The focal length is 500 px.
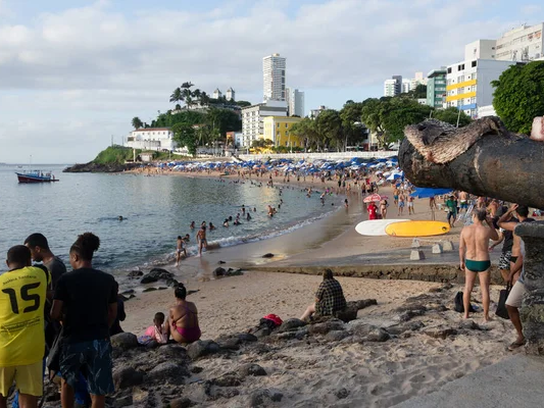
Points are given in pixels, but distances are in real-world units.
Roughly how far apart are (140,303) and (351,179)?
5082 centimetres

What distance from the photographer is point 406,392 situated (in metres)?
3.93

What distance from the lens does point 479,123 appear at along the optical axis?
12.4ft

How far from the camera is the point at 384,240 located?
18889 mm

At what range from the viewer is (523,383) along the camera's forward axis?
319 centimetres

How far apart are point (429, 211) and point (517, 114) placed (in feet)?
75.2

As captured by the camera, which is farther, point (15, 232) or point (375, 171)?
point (375, 171)

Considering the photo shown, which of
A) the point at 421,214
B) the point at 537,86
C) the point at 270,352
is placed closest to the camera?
the point at 270,352

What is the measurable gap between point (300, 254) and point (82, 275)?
1537cm

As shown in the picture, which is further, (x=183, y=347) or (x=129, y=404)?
(x=183, y=347)

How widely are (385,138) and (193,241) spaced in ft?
180

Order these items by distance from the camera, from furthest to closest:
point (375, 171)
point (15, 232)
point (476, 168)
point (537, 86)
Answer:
1. point (375, 171)
2. point (537, 86)
3. point (15, 232)
4. point (476, 168)

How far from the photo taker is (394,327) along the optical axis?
20.3ft

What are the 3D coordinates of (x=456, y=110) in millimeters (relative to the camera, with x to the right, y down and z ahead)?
(25938, -13108, 69532)

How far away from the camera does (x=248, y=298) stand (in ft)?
38.6

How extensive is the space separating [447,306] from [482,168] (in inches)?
170

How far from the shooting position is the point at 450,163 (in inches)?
150

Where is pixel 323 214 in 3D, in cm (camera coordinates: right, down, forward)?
(351, 74, 3421)

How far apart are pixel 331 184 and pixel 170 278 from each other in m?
46.2

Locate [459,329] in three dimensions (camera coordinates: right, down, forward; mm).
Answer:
(2099, 1409, 5534)

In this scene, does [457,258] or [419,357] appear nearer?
[419,357]

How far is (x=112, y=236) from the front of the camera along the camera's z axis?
2866cm

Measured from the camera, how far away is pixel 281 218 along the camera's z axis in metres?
33.4
